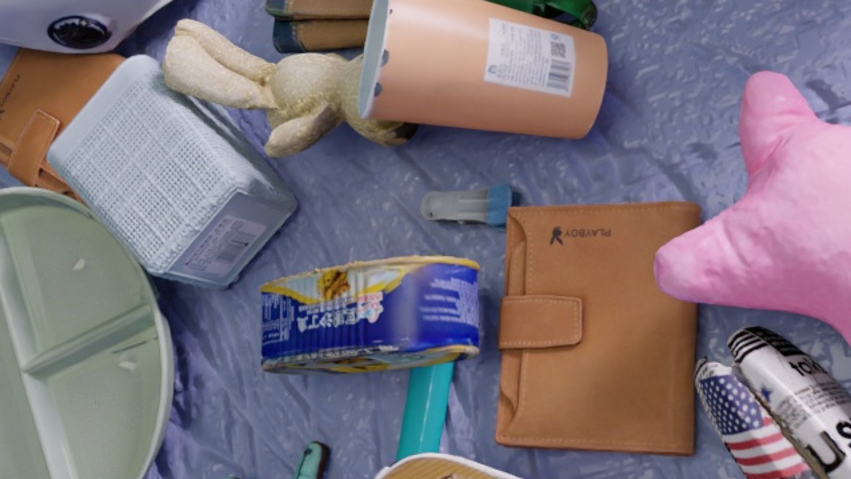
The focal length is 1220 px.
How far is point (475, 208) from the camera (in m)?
0.68
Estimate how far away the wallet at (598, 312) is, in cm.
64.4
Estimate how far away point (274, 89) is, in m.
0.68
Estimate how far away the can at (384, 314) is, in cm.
66.3
